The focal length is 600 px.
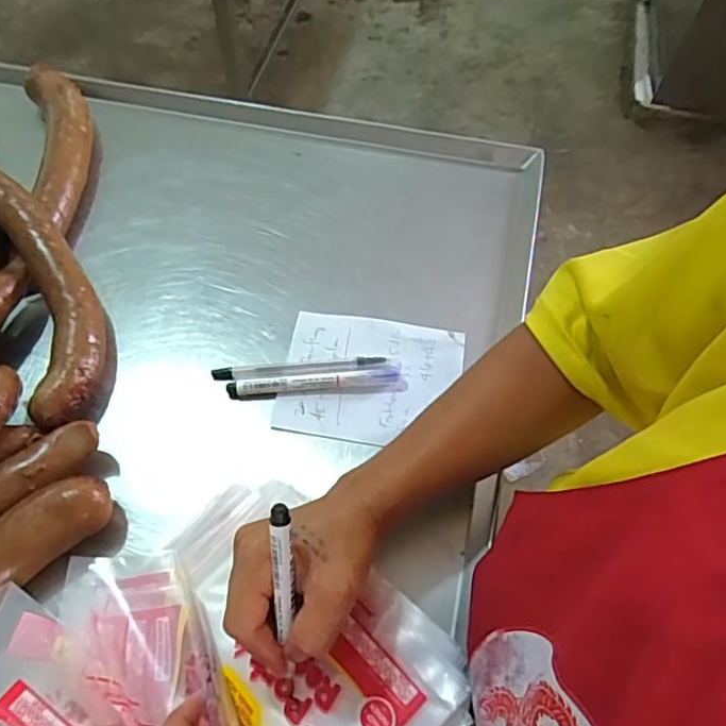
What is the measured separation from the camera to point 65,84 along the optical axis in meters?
0.59

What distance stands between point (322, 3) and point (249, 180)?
2.10 meters

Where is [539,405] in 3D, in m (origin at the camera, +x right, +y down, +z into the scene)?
(0.104, 0.026, 0.368)

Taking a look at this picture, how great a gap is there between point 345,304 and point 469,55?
6.947 feet

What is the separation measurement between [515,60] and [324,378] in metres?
2.23

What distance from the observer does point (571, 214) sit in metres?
1.80

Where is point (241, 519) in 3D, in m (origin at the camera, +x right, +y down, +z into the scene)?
(-0.082, 0.106, 0.400)

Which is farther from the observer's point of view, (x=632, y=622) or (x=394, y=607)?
(x=394, y=607)

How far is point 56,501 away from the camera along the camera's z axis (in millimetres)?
371

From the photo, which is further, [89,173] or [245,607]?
[89,173]

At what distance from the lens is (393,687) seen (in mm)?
345

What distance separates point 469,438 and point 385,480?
0.183 feet

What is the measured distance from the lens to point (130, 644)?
339 mm

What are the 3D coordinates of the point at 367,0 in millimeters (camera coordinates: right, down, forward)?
(9, -1435, 2457)

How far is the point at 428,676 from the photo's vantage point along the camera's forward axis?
1.139 ft

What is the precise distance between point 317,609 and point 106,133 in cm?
52.9

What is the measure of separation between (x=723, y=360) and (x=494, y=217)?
35.3 cm

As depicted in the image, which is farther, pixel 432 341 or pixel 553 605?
pixel 432 341

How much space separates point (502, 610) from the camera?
11.83 inches

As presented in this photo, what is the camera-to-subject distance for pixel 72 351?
1.428ft

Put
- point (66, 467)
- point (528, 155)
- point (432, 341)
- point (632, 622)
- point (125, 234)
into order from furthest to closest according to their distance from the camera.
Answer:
point (528, 155)
point (125, 234)
point (432, 341)
point (66, 467)
point (632, 622)

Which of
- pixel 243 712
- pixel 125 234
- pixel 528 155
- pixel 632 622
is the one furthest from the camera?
pixel 528 155

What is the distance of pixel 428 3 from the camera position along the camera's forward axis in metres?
2.49
